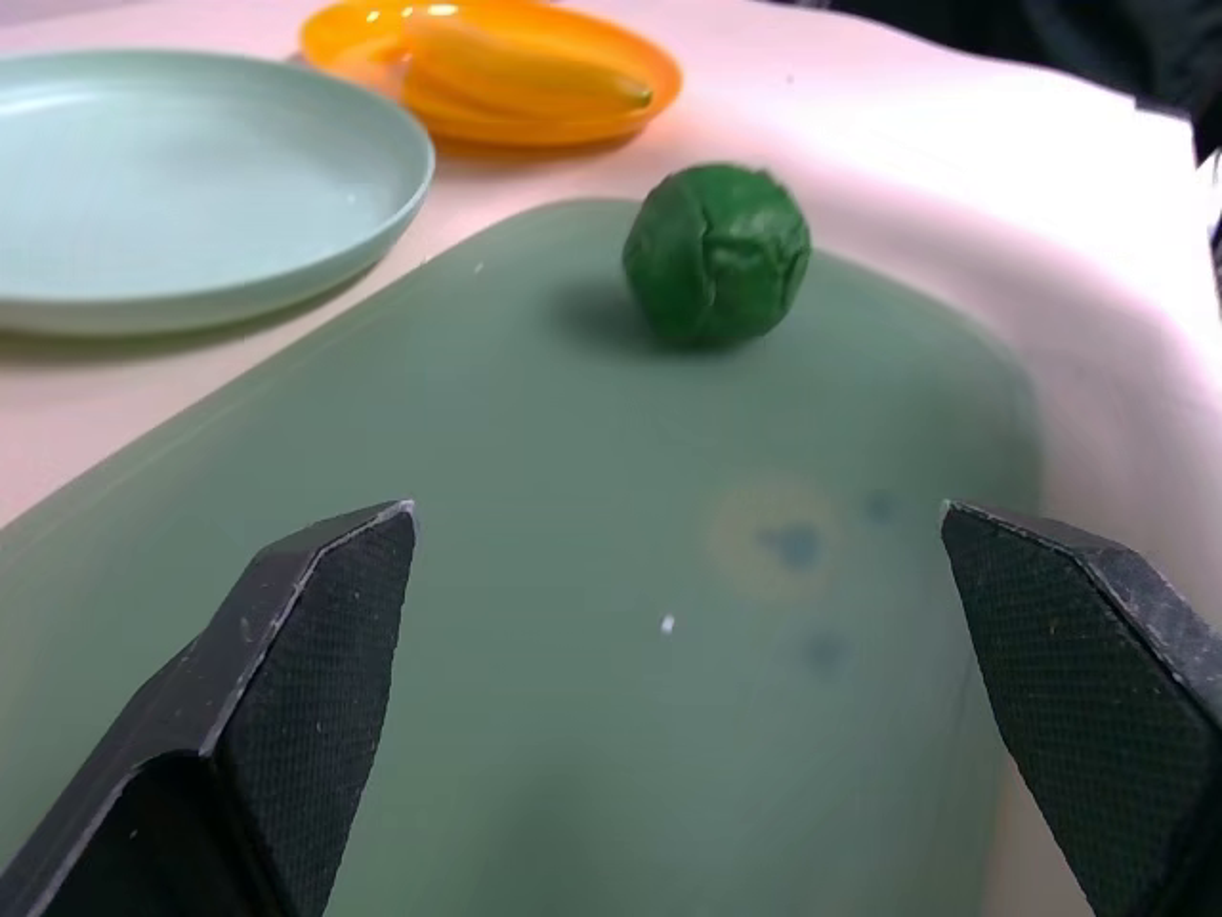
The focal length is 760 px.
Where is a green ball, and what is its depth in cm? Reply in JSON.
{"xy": [718, 239], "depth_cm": 21.9}
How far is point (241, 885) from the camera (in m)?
0.06
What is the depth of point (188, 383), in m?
0.22
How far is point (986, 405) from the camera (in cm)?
25.1
